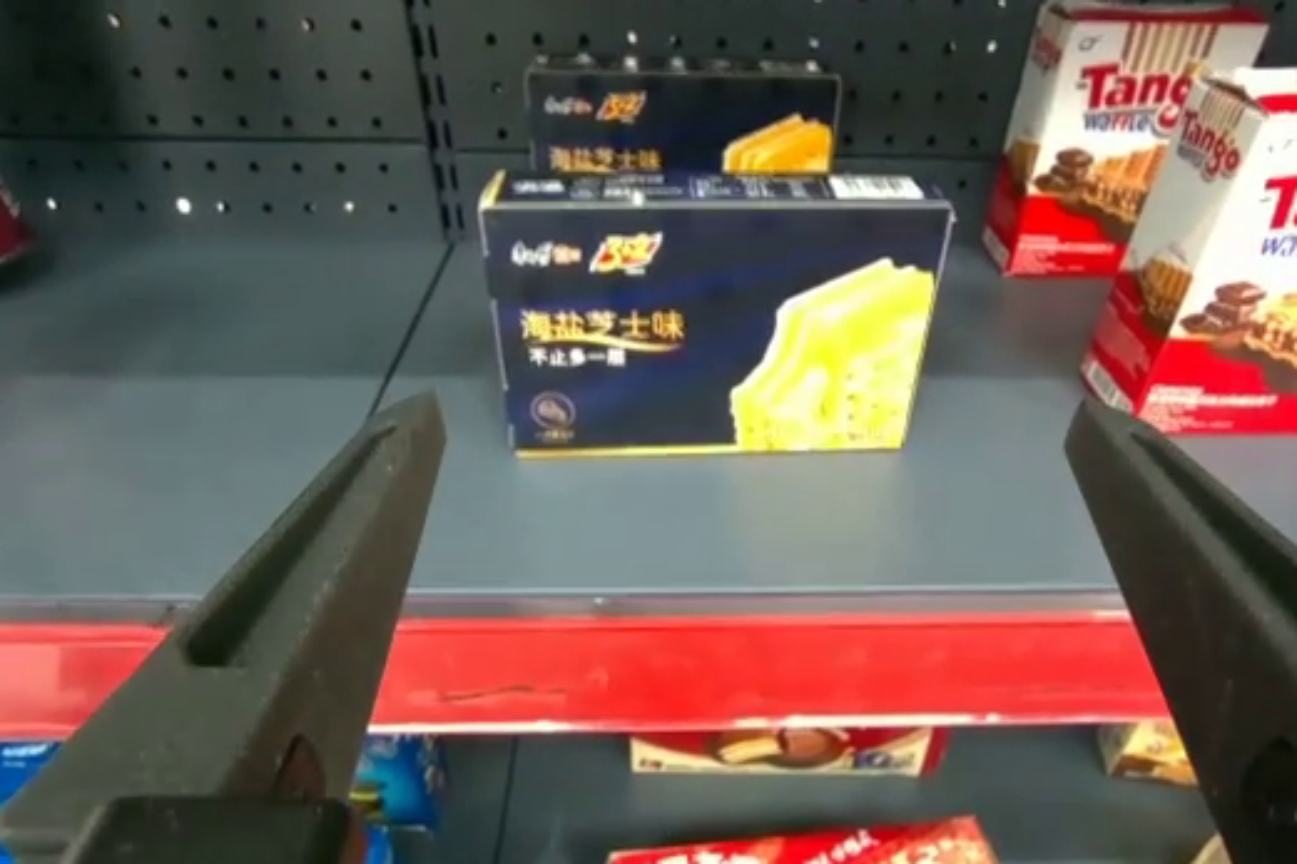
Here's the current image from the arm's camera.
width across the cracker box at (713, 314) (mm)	105
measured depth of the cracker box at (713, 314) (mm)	286
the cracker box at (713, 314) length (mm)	156
